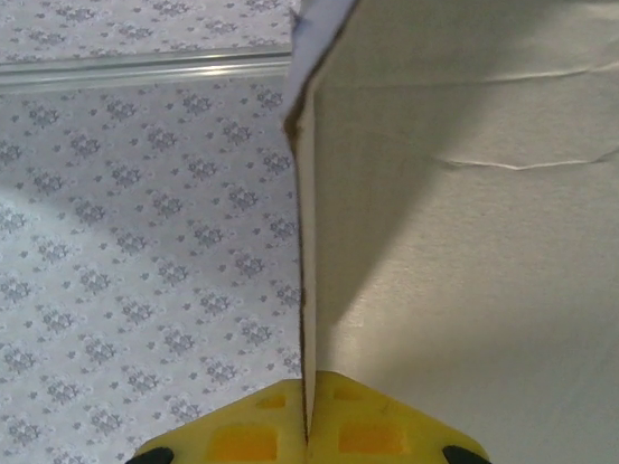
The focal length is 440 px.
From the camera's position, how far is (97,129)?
2.451 ft

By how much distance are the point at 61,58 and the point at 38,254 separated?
1.077ft

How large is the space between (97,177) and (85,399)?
373 mm

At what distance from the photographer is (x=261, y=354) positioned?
73.9 centimetres

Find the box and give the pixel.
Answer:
[480,245]

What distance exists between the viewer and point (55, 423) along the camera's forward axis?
70.0 cm

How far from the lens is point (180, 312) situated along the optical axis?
28.91 inches

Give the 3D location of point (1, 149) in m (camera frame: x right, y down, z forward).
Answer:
(-0.524, -0.141, 0.729)

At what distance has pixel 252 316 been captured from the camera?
2.440 feet

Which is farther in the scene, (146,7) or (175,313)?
(175,313)

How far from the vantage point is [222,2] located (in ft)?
2.013

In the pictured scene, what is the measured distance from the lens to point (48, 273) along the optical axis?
720 mm

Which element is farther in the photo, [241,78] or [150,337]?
[241,78]

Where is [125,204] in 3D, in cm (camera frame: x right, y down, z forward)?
(-31.4, -4.8, 74.2)

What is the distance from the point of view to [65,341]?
713 mm

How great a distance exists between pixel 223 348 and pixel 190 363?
0.060 m

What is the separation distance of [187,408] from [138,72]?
579 millimetres
